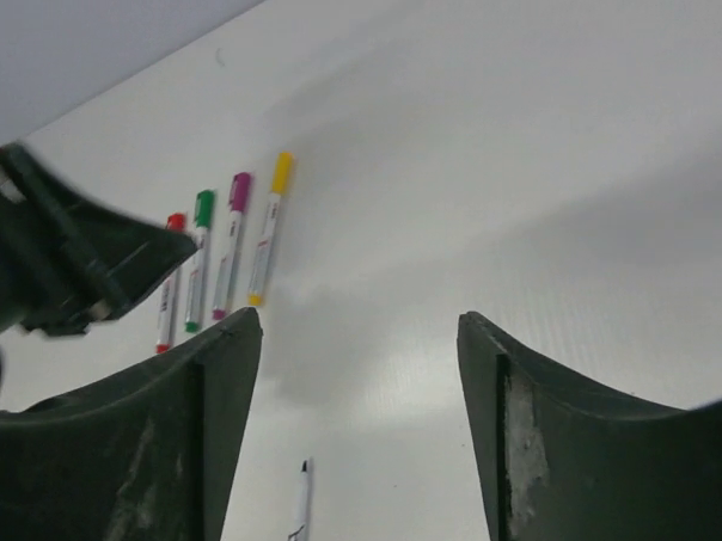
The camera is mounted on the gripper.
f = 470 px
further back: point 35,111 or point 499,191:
point 35,111
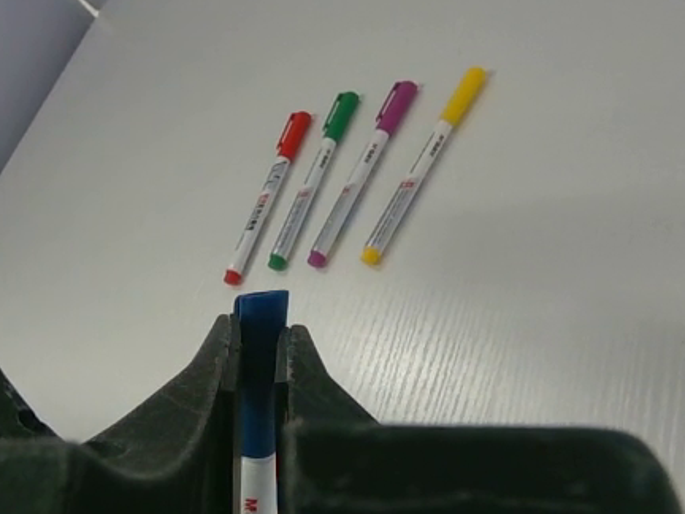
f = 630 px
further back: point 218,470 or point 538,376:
point 538,376
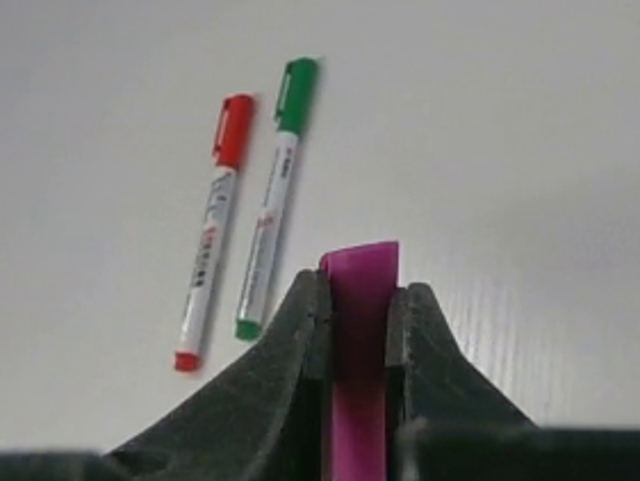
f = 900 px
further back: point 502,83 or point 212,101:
point 212,101
